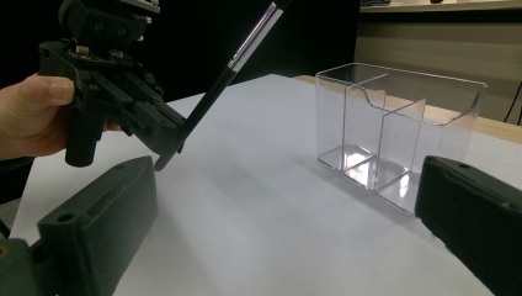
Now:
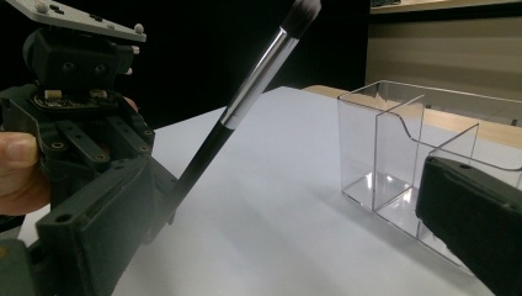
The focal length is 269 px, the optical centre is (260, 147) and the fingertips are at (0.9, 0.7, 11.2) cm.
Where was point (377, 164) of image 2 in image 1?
[345, 134]
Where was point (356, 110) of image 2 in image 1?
[330, 84]
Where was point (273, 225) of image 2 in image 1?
[258, 181]
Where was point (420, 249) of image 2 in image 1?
[376, 200]
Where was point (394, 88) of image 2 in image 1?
[364, 69]
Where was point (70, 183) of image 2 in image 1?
[96, 122]
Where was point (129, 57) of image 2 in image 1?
[143, 26]
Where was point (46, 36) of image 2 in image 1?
[83, 1]
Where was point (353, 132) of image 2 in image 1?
[328, 104]
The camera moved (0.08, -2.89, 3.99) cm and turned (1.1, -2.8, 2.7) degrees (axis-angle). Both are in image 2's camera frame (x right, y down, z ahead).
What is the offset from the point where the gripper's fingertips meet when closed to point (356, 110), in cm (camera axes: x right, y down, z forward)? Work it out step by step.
In image 1: (330, 84)
Lens distortion: small
Corrected for the turn = (330, 84) rotated by (-1.1, 2.8, -2.7) degrees = (341, 85)
Parallax in y = 85 - 110 = -25 px
Pixels from centre = 85 - 147 = -62 px
Depth = (focal length * move down - pixels from centre * move ahead) / parallax = (269 * (-2.89) - (-62) * 3.99) / (-25) = (-777.41 - (-247.38)) / (-25) = -530.03 / (-25) = 21.2 cm
Right of the camera = (x - centre x) * depth / focal length = (356 - 260) * 21.2 / 269 = 7.6 cm
Down from the camera = (y - centre y) * depth / focal length = (110 - 147) * 21.2 / 269 = -2.9 cm
From the fingertips = (right, down, depth) - fingertips = (7.6, -2.9, 21.2) - (0.9, 0.7, 11.2) = (6.7, -3.6, 10.0) cm
Is that point where the fingertips would close? no
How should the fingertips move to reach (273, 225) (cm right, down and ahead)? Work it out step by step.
In image 1: (258, 181)
Lens distortion: small
Corrected for the turn = (258, 181) rotated by (-1.1, 2.8, -2.7) degrees = (273, 186)
Parallax in y = 186 - 225 = -39 px
Pixels from centre = 186 - 147 = 39 px
Depth = (focal length * move down - pixels from centre * move ahead) / parallax = (269 * (-2.89) - 39 * 3.99) / (-39) = (-777.41 - 155.61) / (-39) = -933.02 / (-39) = 23.9 cm
Right of the camera = (x - centre x) * depth / focal length = (273 - 260) * 23.9 / 269 = 1.2 cm
Down from the camera = (y - centre y) * depth / focal length = (225 - 147) * 23.9 / 269 = 6.9 cm
From the fingertips = (right, down, depth) - fingertips = (1.2, 6.9, 23.9) - (0.9, 0.7, 11.2) = (0.3, 6.2, 12.7) cm
Is that point where the fingertips would close? no
